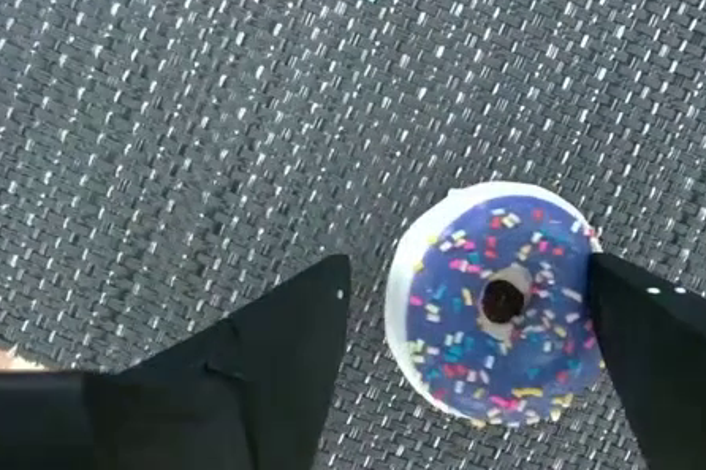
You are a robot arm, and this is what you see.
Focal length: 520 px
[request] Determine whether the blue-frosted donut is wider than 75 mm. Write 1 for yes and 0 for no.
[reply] 0
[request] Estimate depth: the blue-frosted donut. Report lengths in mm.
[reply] approximately 99 mm
